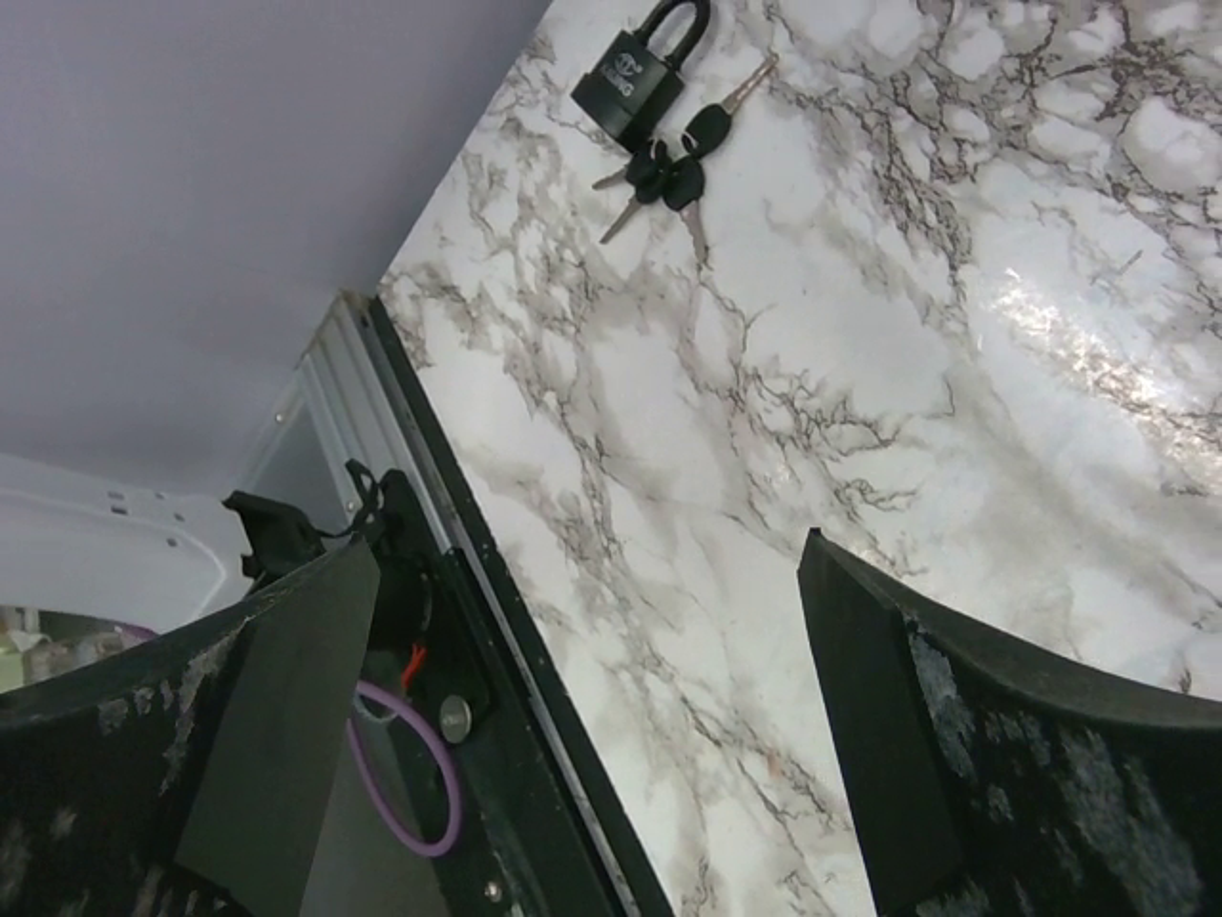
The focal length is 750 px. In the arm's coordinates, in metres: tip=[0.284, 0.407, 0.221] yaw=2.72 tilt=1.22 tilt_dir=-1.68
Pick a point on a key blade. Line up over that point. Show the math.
Key blade: at (766, 67)
Where the gripper would land: (927, 599)
Error right in the image: about -0.048 m
Error up in the image: about 0.271 m
Image right, in the arm's axes = (cos(yaw), sin(yaw)) = (cos(2.72), sin(2.72)) = (-0.912, 0.409)
Image up, in the arm's axes = (-sin(yaw), cos(yaw)) = (-0.409, -0.912)
Move = error right * image right + error up * image up = -0.048 * (-0.912, 0.409) + 0.271 * (-0.409, -0.912) = (-0.067, -0.267) m
Target = tip + move = (0.284, 0.407) + (-0.067, -0.267) = (0.217, 0.140) m
Distance to move = sqrt((-0.067)^2 + (-0.267)^2) = 0.275 m
Already lined up (within 0.02 m)? 0.275 >= 0.02, so no
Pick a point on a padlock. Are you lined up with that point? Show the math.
Padlock: at (631, 90)
Where the gripper would land: (927, 599)
Error right in the image: about -0.119 m
Error up in the image: about 0.281 m
Image right, in the arm's axes = (cos(yaw), sin(yaw)) = (cos(2.72), sin(2.72)) = (-0.912, 0.409)
Image up, in the arm's axes = (-sin(yaw), cos(yaw)) = (-0.409, -0.912)
Move = error right * image right + error up * image up = -0.119 * (-0.912, 0.409) + 0.281 * (-0.409, -0.912) = (-0.006, -0.305) m
Target = tip + move = (0.284, 0.407) + (-0.006, -0.305) = (0.278, 0.102) m
Distance to move = sqrt((-0.006)^2 + (-0.305)^2) = 0.305 m
Lined up (within 0.02 m)? 0.305 >= 0.02, so no
